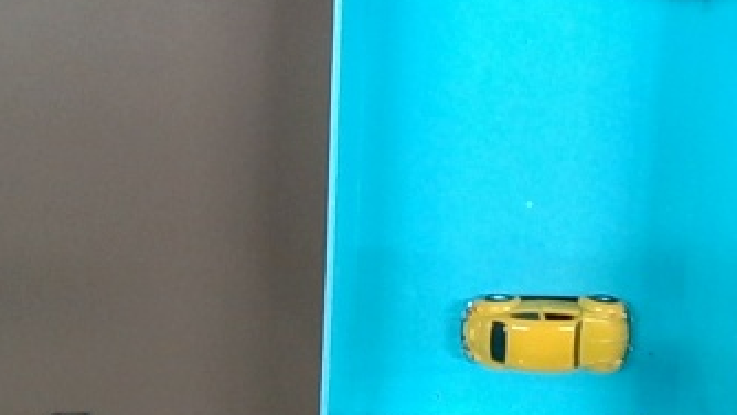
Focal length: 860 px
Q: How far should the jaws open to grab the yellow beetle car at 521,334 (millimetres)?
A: 47 mm
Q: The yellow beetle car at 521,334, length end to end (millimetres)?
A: 107 mm
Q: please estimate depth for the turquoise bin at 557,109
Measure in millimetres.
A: 552 mm
